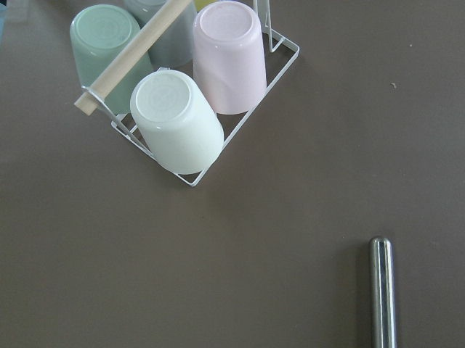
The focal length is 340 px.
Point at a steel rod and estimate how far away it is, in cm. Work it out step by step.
Position in the image: (382, 291)
Endpoints: (371, 293), (394, 292)
Apparent size = √((394 − 371)² + (293 − 292)²) = 23 px
Actual size ≈ 2.4 cm
Depth = focal length × actual size / apparent size = 340 × 2.4 / 23 = 35.5 cm
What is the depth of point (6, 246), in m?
0.409
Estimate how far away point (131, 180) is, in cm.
42.1
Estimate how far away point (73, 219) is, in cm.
41.3
